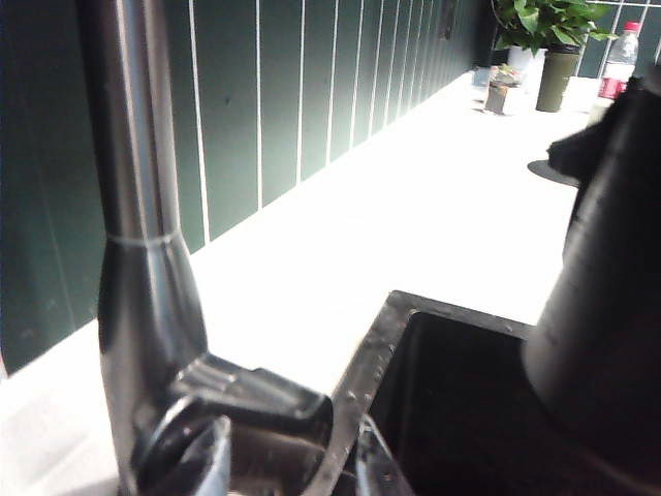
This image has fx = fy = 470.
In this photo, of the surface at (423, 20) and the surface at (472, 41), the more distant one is the surface at (472, 41).
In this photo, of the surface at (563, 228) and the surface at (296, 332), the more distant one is the surface at (563, 228).
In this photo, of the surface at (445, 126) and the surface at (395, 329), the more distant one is the surface at (445, 126).
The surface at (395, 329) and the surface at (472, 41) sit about 134.8 cm from each other.
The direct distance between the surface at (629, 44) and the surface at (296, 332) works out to 132.1 cm.
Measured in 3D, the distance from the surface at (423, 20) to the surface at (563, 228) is 45.8 cm.
